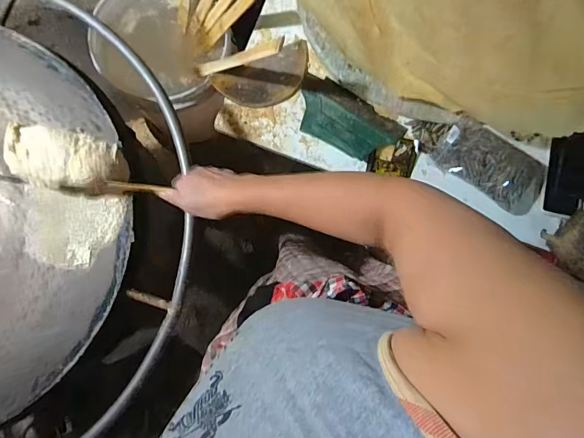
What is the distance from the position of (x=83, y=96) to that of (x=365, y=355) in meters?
0.576

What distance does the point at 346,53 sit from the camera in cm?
74.6

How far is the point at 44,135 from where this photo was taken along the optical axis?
53.4 centimetres

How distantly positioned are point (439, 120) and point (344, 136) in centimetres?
20.1

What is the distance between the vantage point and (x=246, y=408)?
27.5 cm

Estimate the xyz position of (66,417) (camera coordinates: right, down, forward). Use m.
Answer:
(-0.744, 0.656, 1.273)

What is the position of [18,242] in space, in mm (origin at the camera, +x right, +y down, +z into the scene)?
(-403, 34, 568)

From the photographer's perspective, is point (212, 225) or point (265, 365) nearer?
point (265, 365)

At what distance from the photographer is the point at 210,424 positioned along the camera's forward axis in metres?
0.287

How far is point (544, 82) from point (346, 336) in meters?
0.745

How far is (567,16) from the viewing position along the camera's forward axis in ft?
2.565

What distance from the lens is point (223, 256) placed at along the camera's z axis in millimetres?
1359

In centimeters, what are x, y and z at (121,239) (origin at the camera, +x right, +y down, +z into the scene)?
(-25.6, 3.0, 57.6)

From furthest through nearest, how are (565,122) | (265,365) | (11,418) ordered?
1. (565,122)
2. (11,418)
3. (265,365)

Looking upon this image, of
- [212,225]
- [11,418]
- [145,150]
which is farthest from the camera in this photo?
[212,225]

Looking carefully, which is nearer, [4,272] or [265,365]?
[265,365]

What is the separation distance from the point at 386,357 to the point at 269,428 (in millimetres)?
92

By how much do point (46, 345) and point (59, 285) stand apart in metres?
0.086

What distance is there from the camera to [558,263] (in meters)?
0.759

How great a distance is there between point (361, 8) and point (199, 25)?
35.9 cm

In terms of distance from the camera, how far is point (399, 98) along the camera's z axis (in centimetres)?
77.5

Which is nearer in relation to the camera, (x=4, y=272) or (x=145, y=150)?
(x=4, y=272)

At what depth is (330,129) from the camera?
29.97 inches
